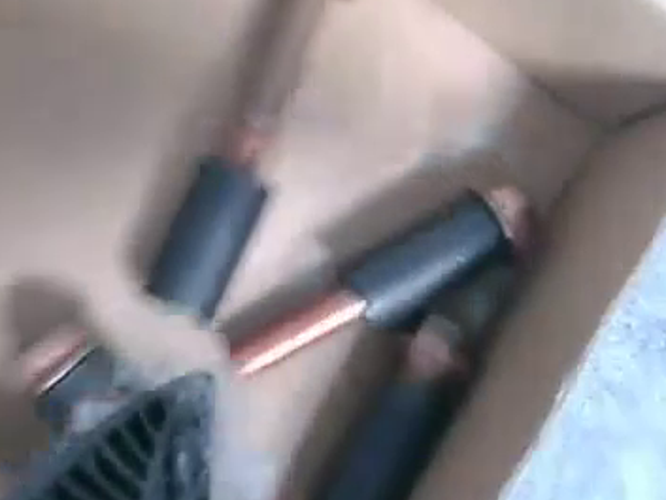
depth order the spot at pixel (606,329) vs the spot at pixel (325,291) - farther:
the spot at pixel (325,291)
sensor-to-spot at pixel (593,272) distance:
7.1 inches
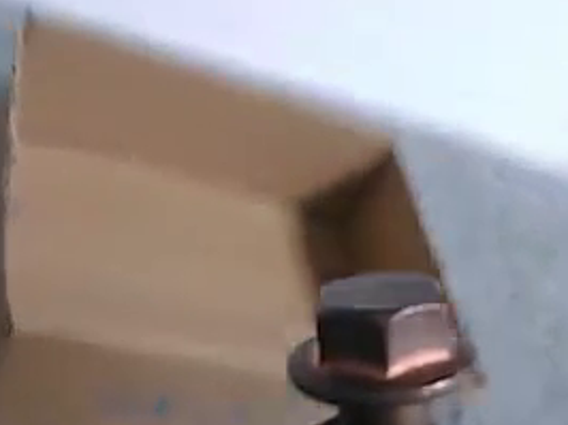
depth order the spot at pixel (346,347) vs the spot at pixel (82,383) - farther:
the spot at pixel (82,383)
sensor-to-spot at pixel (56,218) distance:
14.7 inches
